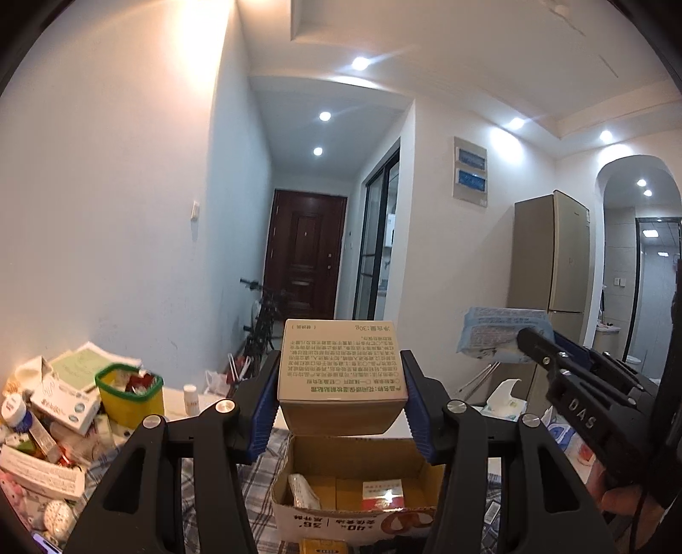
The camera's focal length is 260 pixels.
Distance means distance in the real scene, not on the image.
spatial distance pixel x=430, y=495 to pixel x=332, y=488: 142 mm
farther of pixel x=307, y=442 and pixel x=253, y=146: pixel x=253, y=146
viewer distance to pixel x=140, y=275: 758 mm
extra camera distance pixel x=452, y=120 compared to pixel x=430, y=495: 1313 mm
pixel x=332, y=488 camera distance: 299 mm
Distance (pixel x=140, y=275, pixel x=253, y=146): 1884 mm
depth reading for pixel x=412, y=106: 1590 mm
